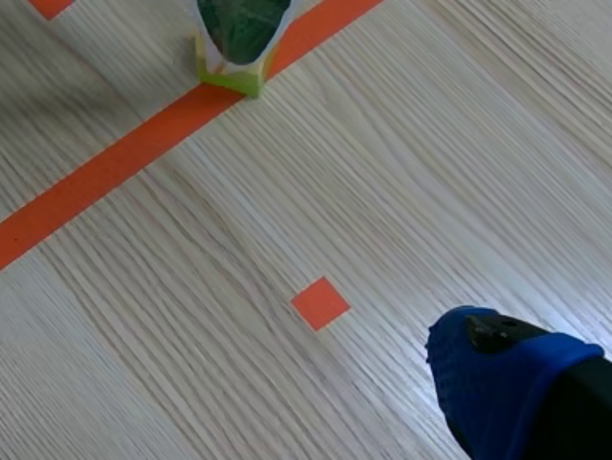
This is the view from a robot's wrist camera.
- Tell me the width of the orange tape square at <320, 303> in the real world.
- The width across the orange tape square at <320, 303> works out to 0.8 inches.
